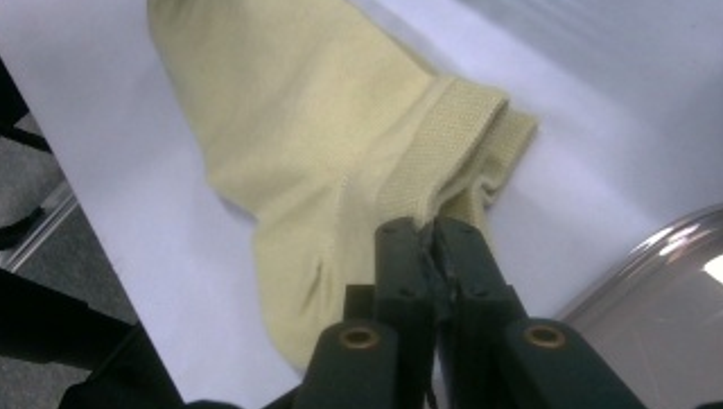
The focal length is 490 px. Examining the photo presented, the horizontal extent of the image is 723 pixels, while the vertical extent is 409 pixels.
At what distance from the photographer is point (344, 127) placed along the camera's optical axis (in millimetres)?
157

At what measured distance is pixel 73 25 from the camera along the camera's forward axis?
265 mm

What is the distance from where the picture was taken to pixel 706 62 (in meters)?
0.14

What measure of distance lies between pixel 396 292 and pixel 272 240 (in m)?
0.10

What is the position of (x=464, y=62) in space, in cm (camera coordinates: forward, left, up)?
(17.0, -3.5, 4.9)

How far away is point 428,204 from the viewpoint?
0.387 ft

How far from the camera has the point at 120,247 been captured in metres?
0.20

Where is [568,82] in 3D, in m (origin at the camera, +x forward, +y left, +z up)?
(0.152, -0.065, 0.038)

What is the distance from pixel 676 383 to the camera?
0.369ft

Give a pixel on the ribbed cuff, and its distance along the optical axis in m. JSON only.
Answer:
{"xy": [443, 145], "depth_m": 0.125}

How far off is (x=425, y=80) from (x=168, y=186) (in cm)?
11.5

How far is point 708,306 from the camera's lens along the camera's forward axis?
0.377 feet

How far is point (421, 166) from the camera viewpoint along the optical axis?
0.12 m

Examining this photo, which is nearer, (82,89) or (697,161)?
(697,161)

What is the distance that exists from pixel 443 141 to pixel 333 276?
0.166 feet

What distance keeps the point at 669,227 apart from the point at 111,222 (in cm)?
20.4

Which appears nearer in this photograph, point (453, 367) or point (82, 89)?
point (453, 367)

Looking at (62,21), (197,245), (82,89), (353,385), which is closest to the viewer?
(353,385)
